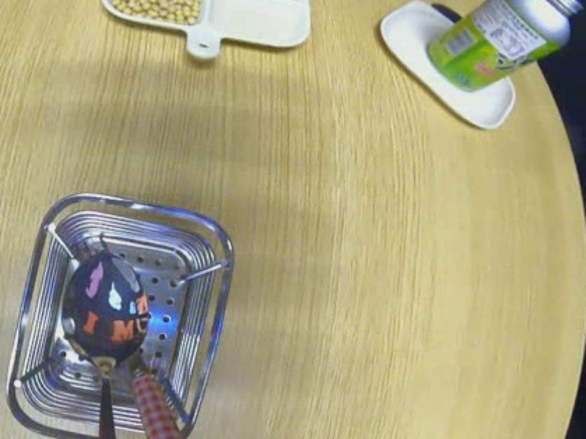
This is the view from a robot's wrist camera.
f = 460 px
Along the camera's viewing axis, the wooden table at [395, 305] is 0.301m out.
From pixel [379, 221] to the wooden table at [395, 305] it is 0.063m.
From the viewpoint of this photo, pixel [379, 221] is 0.312m away.
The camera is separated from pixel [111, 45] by 0.288m.
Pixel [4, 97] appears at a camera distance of 0.254m.
